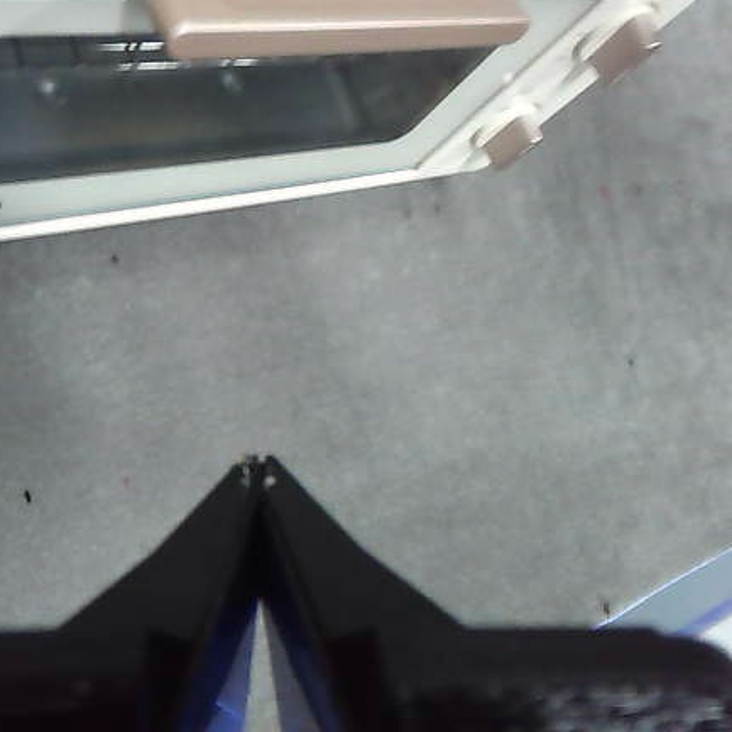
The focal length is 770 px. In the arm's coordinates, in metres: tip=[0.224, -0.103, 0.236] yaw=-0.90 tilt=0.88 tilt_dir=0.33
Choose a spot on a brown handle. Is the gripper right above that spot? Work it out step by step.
Brown handle: at (208, 12)
Where the gripper would land: (51, 631)
Error right in the image ≈ -0.003 m
Error up in the image ≈ 0.141 m
Image right, in the arm's axes = (cos(yaw), sin(yaw)) = (cos(-0.90), sin(-0.90)) = (0.622, -0.783)
Image up, in the arm's axes = (-sin(yaw), cos(yaw)) = (0.783, 0.622)
Move = error right · image right + error up · image up = -0.003 · (0.622, -0.783) + 0.141 · (0.783, 0.622) = (0.109, 0.090) m
Goal = tip + move = (0.224, -0.103) + (0.109, 0.090) = (0.333, -0.013) m
Length of the move = √(0.109² + 0.090²) = 0.141 m
Lined up (within 0.02 m)? 0.141 ≥ 0.02, so no
